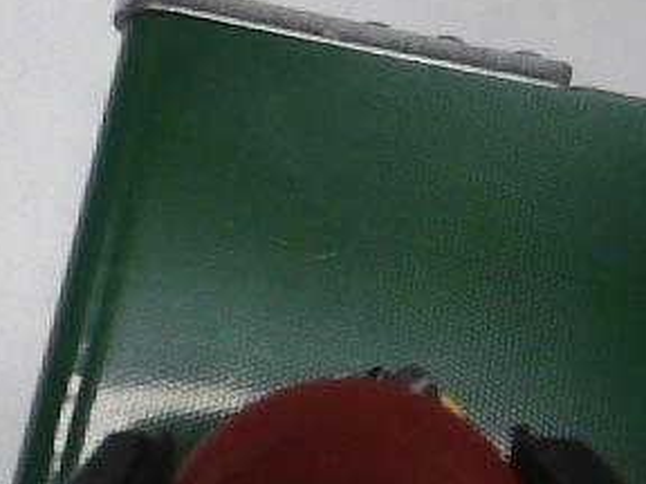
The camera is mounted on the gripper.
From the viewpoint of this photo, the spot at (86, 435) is 18 cm away.
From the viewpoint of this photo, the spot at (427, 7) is 27 cm away.
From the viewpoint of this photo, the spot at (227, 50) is 19 cm away.
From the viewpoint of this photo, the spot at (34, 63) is 26 cm away.
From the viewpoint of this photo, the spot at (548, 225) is 19 cm away.
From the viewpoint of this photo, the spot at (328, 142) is 19 cm away.
